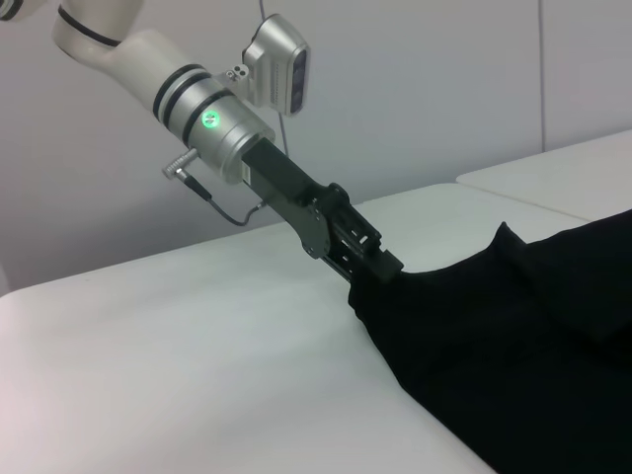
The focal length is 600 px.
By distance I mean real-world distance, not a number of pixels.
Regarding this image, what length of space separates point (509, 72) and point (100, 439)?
0.745m

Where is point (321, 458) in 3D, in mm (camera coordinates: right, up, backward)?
(0, -123, -335)

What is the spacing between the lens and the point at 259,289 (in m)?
0.581

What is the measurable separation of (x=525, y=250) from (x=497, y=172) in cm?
32.5

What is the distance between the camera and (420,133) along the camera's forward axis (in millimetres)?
867

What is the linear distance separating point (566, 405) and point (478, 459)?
0.226 ft

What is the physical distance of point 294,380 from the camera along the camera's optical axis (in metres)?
0.416

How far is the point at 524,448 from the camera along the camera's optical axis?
1.036 ft

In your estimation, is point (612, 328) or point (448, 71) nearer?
point (612, 328)

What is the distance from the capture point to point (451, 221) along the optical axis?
0.683 meters

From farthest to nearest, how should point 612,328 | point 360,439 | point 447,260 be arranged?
point 447,260
point 612,328
point 360,439

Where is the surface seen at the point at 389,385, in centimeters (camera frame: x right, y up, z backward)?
(4.4, -9.6, -39.2)

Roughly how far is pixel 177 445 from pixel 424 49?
2.128 ft

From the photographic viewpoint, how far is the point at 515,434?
326 mm

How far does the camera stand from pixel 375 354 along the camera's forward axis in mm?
433

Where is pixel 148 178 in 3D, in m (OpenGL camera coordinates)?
(-0.223, 0.078, -0.774)

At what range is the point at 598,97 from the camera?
940mm

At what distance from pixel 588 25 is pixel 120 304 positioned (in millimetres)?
768

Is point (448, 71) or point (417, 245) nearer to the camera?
point (417, 245)

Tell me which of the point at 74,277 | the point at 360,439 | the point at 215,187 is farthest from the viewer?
the point at 215,187

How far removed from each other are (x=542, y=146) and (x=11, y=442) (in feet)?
2.671

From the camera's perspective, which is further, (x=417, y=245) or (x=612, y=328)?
(x=417, y=245)

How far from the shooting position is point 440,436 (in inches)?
13.20
